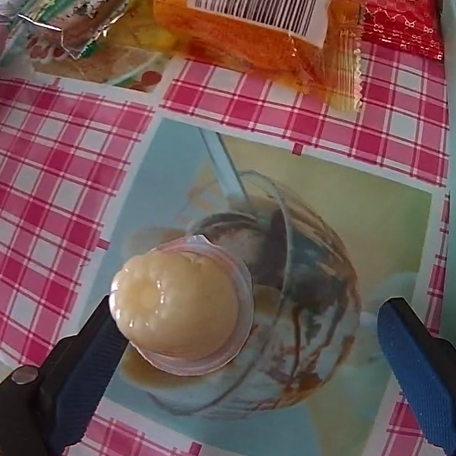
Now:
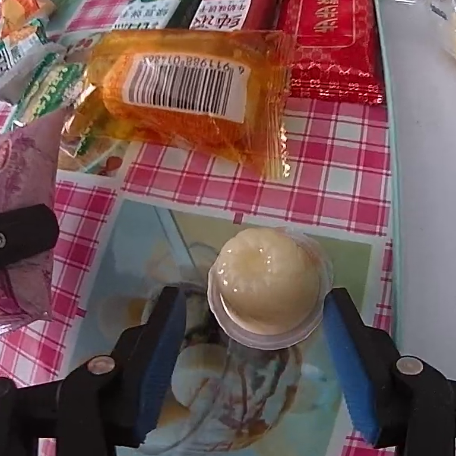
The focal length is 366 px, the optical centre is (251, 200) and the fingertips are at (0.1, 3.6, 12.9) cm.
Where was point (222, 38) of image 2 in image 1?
out of view
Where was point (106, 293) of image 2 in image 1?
[136, 223]
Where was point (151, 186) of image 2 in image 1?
[195, 106]
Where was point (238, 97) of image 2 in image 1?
[319, 20]
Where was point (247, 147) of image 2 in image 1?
[317, 75]
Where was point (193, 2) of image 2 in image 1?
out of view
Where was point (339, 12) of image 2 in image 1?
out of view
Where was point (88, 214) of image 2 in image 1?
[118, 131]
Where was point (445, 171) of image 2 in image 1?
out of view
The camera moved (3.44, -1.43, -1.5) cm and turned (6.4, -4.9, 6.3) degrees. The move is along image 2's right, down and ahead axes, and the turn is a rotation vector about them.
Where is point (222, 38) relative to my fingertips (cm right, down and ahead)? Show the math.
Match in image 1: out of view, so can't triangulate
Depth by eye: about 14.0 cm
Right of the camera: about -1.2 cm
Down from the camera: about -6.7 cm
From the fingertips = (right, down, depth) - fingertips = (-1.2, -6.7, 14.0) - (0.1, 3.6, 12.9) = (-1.3, -10.3, 1.1) cm
Between the fingers? no
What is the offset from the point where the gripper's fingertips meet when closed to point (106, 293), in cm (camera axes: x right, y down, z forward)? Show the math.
Match in image 1: (136, 223)
Lens distortion: too large to triangulate
Depth by eye: about 15.1 cm
Right of the camera: about -6.5 cm
Down from the camera: about 4.2 cm
From the fingertips = (right, down, depth) - fingertips = (-6.5, 4.2, 15.1) - (0.1, 3.6, 12.9) = (-6.6, 0.6, 2.2) cm
Between the fingers? no
